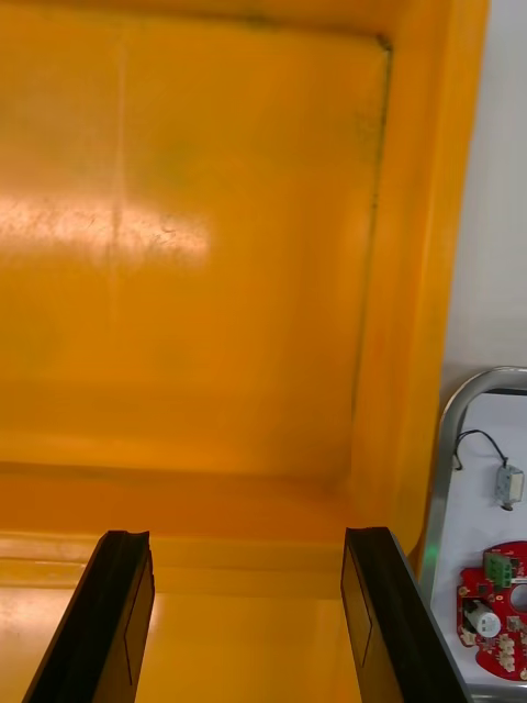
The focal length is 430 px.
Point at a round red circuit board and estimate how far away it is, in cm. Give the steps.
Location: (500, 572)
Opposite edges: (491, 547), (491, 672)
Apparent span = 672 − 547 = 125 px
Physical span ≈ 8.1 cm
Depth = focal length × physical span / apparent span = 430 × 8.1 / 125 = 27.9 cm
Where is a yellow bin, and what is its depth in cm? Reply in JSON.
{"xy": [231, 289], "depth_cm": 26.1}
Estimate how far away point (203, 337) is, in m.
0.264
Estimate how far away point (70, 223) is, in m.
0.253
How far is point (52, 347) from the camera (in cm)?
26.1
